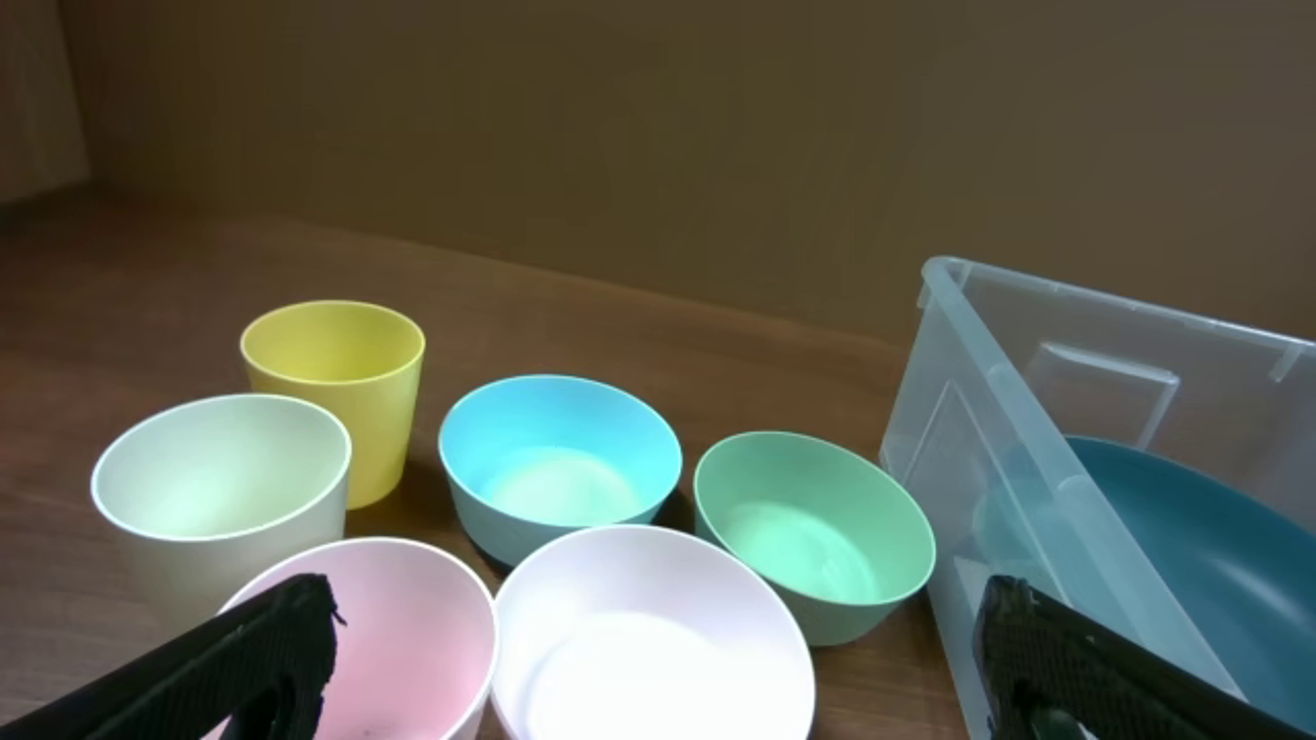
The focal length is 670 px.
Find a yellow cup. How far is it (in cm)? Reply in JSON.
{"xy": [332, 350], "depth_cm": 33.4}
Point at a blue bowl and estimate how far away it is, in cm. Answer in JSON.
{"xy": [560, 451], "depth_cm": 38.8}
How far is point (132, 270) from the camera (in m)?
0.486
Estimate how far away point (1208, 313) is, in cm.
59.8
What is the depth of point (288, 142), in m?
0.586
